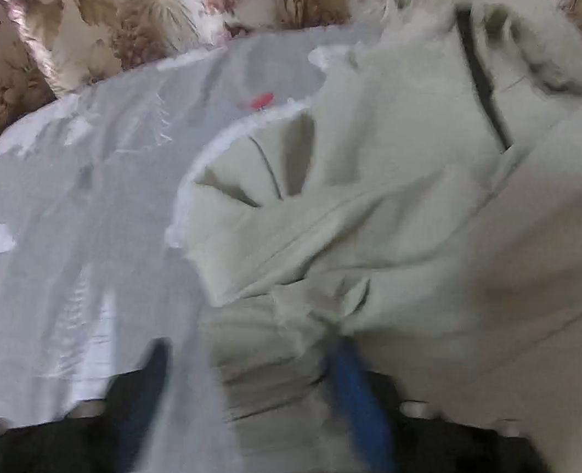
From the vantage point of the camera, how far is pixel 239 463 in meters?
0.126

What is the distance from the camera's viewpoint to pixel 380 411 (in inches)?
3.13

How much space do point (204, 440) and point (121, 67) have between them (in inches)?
17.07

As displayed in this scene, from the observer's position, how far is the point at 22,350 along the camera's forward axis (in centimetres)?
15.9

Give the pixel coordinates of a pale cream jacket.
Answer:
(440, 217)

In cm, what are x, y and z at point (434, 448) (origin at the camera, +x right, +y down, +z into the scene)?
(3.6, 4.8, 6.3)

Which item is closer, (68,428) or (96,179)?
(68,428)

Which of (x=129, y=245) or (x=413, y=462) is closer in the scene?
(x=413, y=462)

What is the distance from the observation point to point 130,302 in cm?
17.3

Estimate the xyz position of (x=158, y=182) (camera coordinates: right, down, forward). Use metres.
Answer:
(-0.090, -0.038, 0.219)

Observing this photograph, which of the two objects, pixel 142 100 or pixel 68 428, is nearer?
pixel 68 428

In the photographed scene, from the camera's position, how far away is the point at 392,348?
13.9 cm

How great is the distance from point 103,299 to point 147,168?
0.102 meters

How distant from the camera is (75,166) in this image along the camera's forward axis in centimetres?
24.4

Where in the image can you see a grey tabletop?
(39, 266)

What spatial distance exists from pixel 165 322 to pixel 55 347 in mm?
77

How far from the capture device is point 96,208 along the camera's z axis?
0.702ft

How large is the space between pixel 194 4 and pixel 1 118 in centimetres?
32.2

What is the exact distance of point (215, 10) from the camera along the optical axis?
0.974 ft
